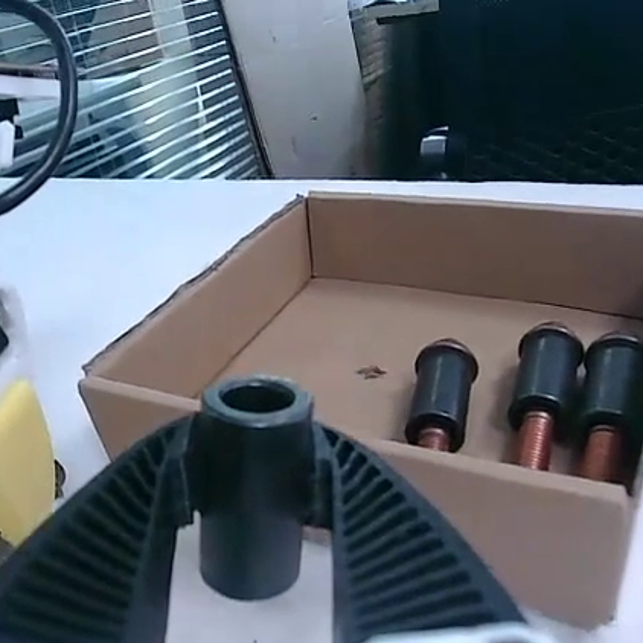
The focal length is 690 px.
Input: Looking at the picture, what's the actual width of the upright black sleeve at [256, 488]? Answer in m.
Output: approx. 0.021 m
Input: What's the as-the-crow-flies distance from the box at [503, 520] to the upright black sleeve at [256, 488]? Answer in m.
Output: approx. 0.070 m
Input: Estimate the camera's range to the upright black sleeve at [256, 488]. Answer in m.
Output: approx. 0.112 m
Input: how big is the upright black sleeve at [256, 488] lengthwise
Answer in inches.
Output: approx. 1.5 in
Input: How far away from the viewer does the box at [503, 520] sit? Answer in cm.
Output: approx. 15.5 cm
